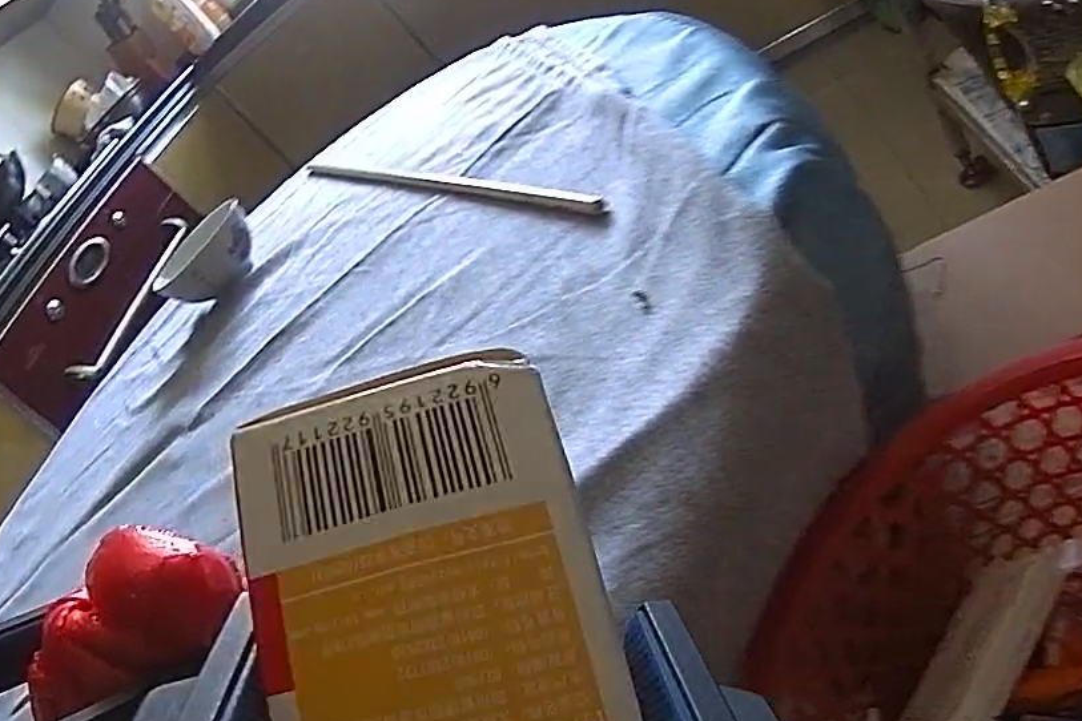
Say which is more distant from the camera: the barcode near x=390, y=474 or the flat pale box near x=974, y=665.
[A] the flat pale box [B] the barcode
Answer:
A
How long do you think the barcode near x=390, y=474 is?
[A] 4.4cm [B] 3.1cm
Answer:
B
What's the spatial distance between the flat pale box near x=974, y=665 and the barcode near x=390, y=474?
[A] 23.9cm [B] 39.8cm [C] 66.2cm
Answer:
A
